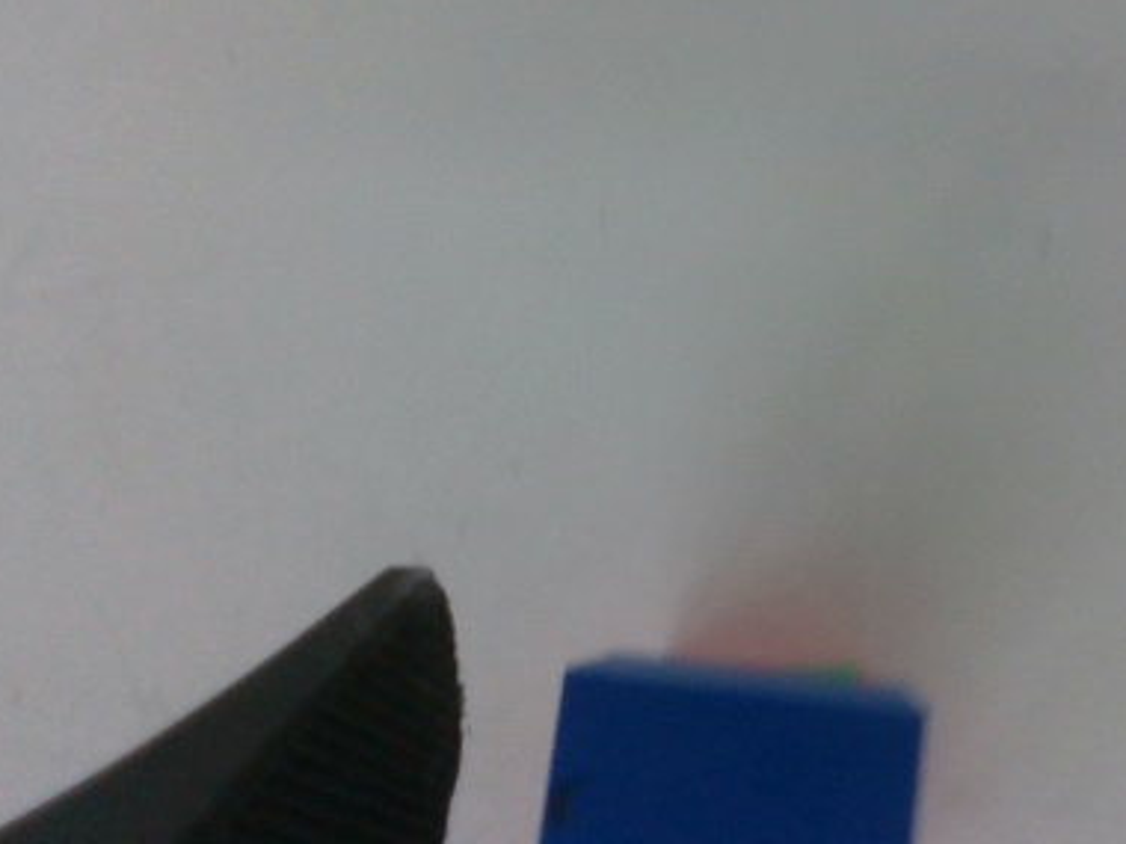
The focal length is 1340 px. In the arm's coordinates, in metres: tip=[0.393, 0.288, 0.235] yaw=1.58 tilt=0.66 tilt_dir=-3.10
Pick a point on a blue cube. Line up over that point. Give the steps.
Blue cube: pixel (736, 747)
Going straight down, the gripper lands at: (839, 708)
Gap right in the picture ≈ -0.016 m
Gap up in the picture ≈ -0.006 m
Picture right, in the arm's axes = (cos(yaw), sin(yaw)) = (cos(1.58), sin(1.58)) = (-0.009, 1.000)
Picture up, in the arm's axes = (-sin(yaw), cos(yaw)) = (-1.000, -0.009)
Move = gap right × picture right + gap up × picture up = -0.016 × (-0.009, 1.000) + (-0.006) × (-1.000, -0.009) = (0.006, -0.016) m
New position = tip + move = (0.393, 0.288) + (0.006, -0.016) = (0.399, 0.272) m
Distance to move = √(0.006² + (-0.016)²) = 0.017 m
Lined up to begin with (within 0.02 m)? 0.017 < 0.02, so yes
